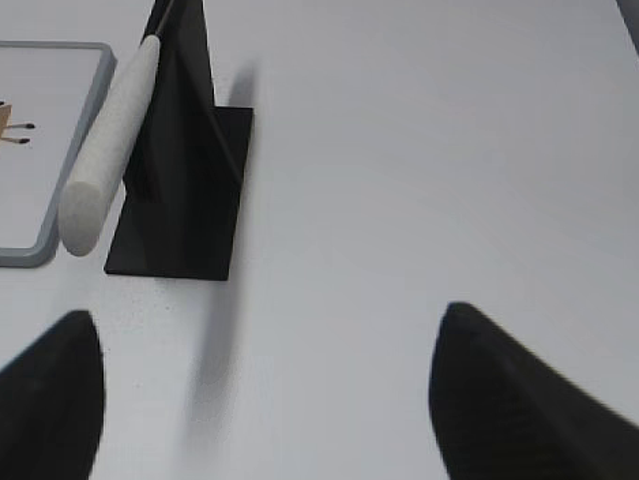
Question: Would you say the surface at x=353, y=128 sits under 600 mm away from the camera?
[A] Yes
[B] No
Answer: A

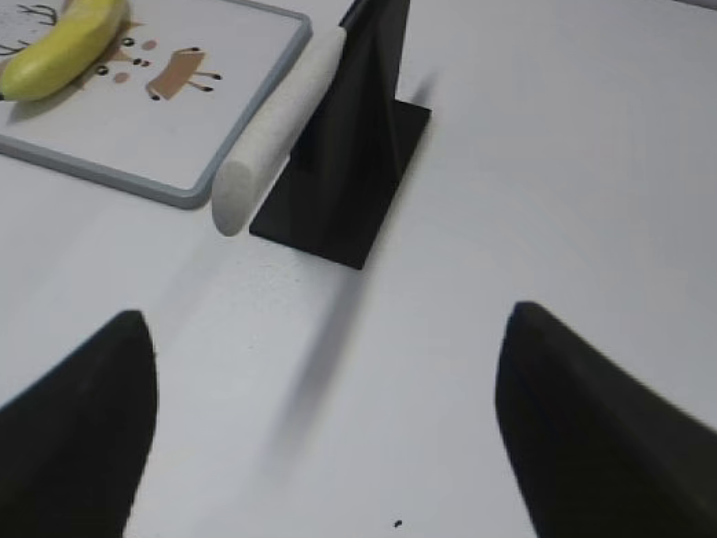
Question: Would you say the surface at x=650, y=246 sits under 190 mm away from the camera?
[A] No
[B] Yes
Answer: A

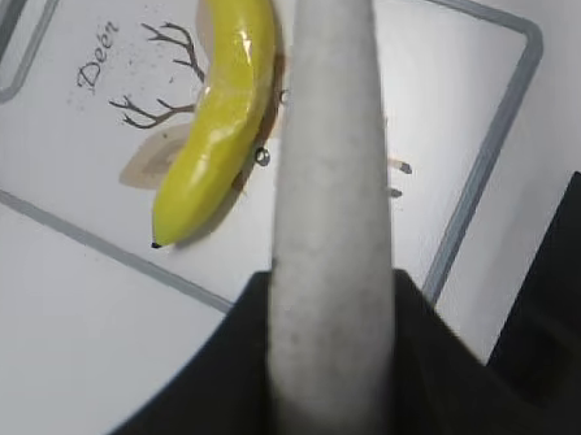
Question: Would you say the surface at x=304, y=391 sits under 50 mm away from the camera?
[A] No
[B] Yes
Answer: A

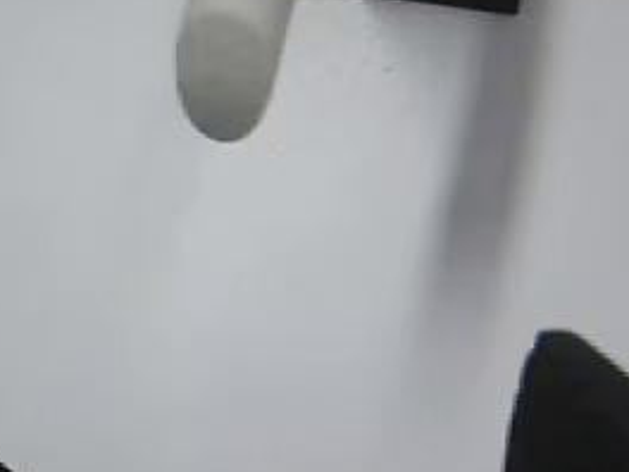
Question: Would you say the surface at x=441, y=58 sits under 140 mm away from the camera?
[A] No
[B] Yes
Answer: A

